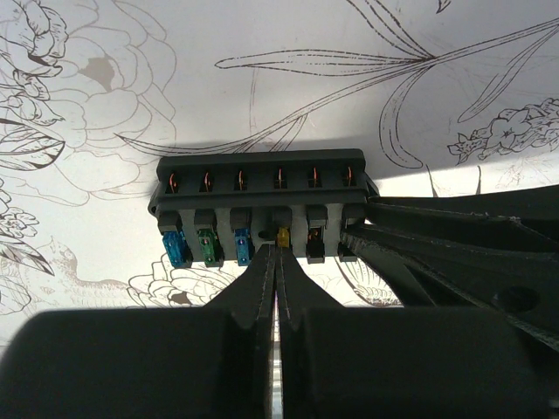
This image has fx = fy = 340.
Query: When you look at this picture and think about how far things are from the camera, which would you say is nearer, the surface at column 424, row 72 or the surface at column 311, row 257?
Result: The surface at column 424, row 72
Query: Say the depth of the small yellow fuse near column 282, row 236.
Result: Approx. 0.148 m
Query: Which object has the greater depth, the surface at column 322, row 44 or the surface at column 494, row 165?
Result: The surface at column 494, row 165
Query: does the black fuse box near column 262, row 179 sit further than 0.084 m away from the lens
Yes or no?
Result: Yes
